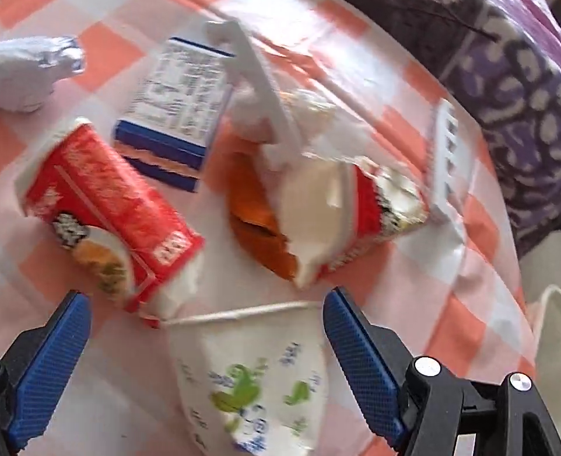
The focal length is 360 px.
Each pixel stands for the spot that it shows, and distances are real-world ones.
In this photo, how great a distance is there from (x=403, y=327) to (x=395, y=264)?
43 millimetres

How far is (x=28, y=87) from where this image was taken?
0.519ft

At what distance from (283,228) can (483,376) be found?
0.664 feet

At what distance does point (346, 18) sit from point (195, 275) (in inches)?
12.26

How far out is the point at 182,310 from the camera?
181mm

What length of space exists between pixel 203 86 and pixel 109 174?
99mm

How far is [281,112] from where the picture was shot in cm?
19.9

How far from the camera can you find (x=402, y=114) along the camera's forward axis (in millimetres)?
290

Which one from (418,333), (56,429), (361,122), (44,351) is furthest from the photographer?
(361,122)

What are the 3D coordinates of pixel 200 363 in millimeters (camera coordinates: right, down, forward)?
(-31, 56, 139)

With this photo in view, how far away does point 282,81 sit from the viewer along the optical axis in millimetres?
250

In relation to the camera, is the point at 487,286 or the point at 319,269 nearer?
the point at 319,269

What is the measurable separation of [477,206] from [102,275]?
30.9 cm

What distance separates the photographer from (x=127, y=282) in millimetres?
146

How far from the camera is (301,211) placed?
181 mm

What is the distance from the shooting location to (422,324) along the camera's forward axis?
0.228m

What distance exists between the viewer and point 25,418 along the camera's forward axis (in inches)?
2.22

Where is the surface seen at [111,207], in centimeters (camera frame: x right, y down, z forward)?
(-7.4, -0.8, 14.5)

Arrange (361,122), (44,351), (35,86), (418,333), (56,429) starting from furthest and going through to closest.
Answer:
1. (361,122)
2. (418,333)
3. (35,86)
4. (56,429)
5. (44,351)

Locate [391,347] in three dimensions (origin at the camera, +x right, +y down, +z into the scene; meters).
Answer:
(0.031, 0.032, 0.091)

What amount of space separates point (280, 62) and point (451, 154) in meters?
0.160

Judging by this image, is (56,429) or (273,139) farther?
(273,139)
